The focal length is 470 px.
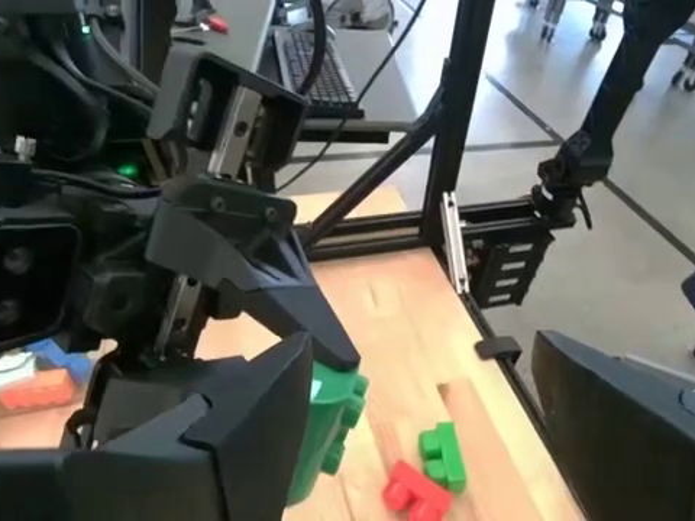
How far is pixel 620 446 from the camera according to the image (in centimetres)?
7.1

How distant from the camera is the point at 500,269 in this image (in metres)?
0.83

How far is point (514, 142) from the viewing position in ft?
9.14

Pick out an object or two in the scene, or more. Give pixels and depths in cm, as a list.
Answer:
- brick (333,413): 12.3 cm

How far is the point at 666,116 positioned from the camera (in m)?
3.25

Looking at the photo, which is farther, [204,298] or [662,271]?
[662,271]

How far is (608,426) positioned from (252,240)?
0.14 meters

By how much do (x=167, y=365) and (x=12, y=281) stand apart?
0.192 ft

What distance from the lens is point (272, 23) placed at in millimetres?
1206

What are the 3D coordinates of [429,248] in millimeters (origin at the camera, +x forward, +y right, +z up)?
(759, 134, 20)

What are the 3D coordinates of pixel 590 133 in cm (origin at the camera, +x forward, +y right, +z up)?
(70.6, 37.8, 19.8)

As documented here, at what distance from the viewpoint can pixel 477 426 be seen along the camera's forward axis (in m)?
0.53

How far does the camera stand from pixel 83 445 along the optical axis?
179 mm

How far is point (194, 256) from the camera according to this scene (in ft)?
0.51

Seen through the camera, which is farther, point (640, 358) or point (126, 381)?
point (640, 358)

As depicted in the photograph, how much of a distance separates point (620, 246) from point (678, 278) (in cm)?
27.4

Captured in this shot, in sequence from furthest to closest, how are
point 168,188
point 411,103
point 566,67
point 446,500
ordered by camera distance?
point 566,67
point 411,103
point 446,500
point 168,188

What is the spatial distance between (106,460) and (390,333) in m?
0.59
